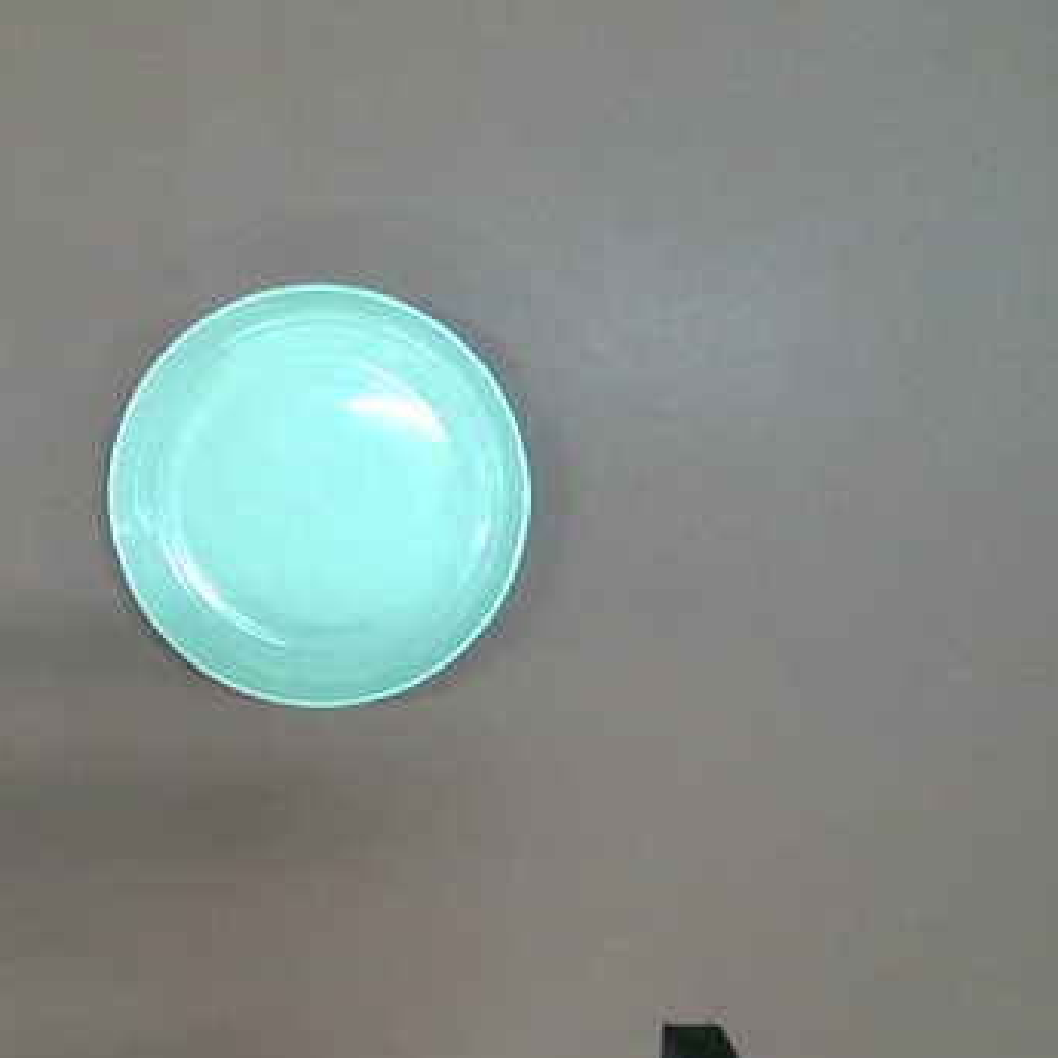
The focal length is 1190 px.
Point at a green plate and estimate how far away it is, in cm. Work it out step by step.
Pixel: (317, 461)
Edges: (320, 286), (320, 706)
Apparent span = 706 − 286 = 420 px
Physical span ≈ 19.8 cm
Depth = focal length × physical span / apparent span = 1190 × 19.8 / 420 = 56.1 cm
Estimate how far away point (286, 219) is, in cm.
56.6
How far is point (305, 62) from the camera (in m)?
0.555
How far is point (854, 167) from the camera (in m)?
0.554
